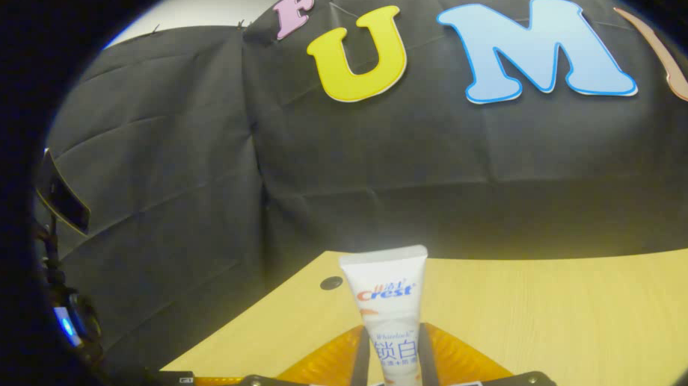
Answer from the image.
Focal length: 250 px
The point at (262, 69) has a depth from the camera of 78.4 centimeters.
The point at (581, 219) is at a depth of 27.8 centimeters.
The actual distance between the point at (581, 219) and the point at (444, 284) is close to 31.1 centimeters.
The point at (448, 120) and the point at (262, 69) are 74.4 centimeters apart.
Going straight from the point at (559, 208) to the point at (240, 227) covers 90.1 centimeters.
